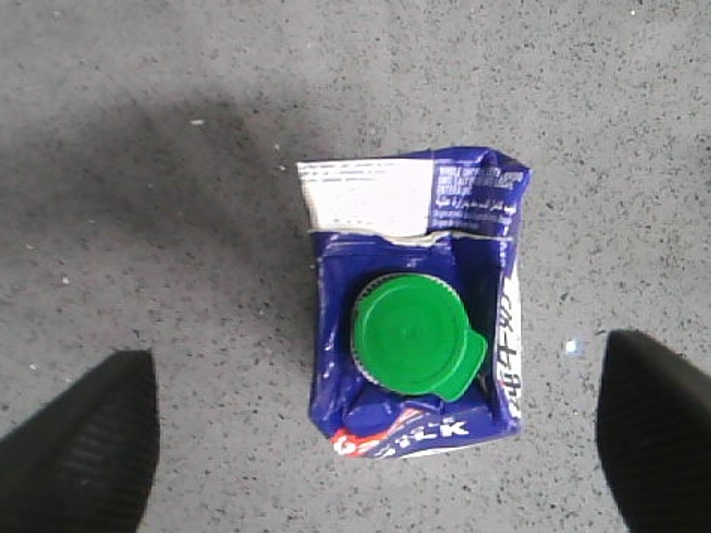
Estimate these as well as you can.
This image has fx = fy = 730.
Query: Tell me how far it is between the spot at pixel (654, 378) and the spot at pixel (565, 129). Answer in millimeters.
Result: around 337 millimeters
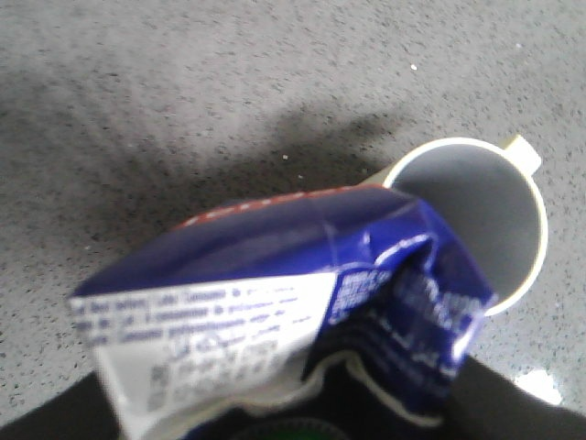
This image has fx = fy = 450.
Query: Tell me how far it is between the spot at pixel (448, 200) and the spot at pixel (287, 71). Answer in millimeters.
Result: around 136 millimeters
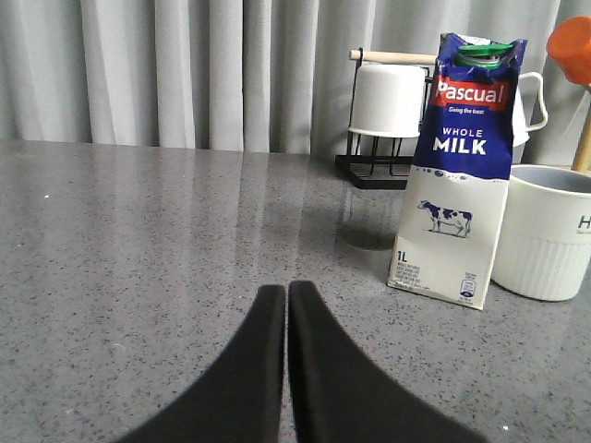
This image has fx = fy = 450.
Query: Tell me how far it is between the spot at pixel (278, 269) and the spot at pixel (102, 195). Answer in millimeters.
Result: around 256 millimeters
